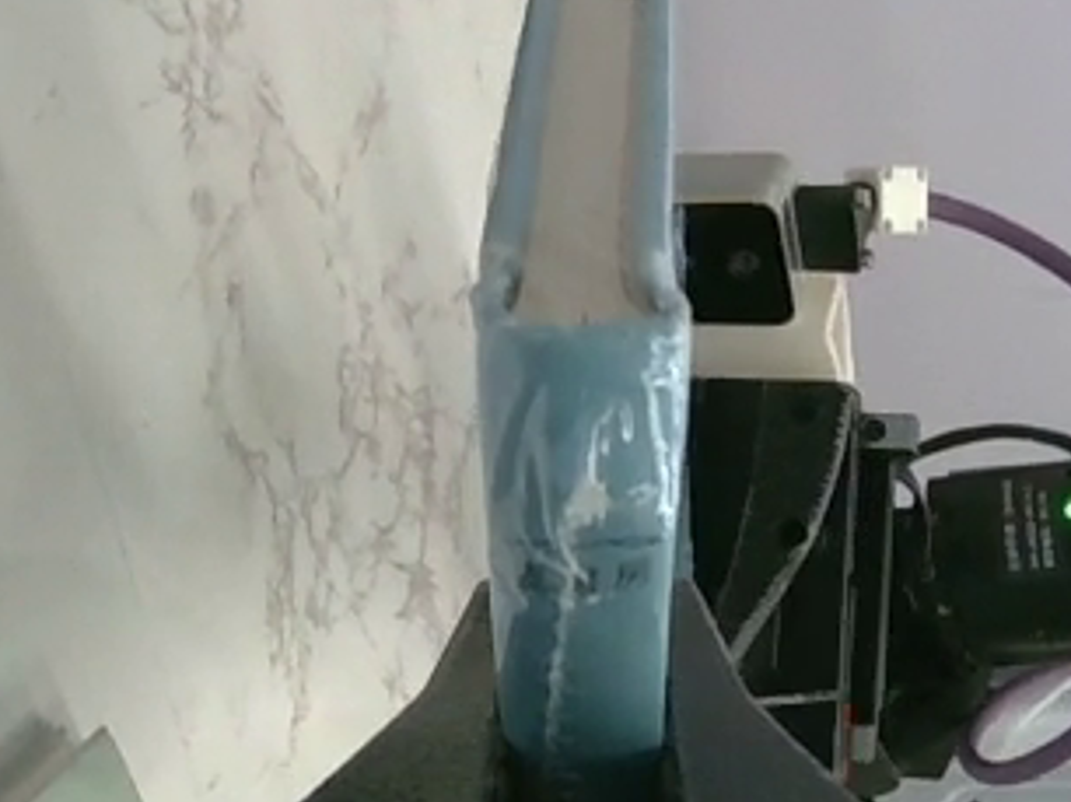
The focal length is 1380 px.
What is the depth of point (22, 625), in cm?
35.4
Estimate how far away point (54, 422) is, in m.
0.371
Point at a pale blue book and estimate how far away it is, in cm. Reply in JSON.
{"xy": [579, 302], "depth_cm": 7.7}
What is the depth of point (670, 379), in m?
0.079
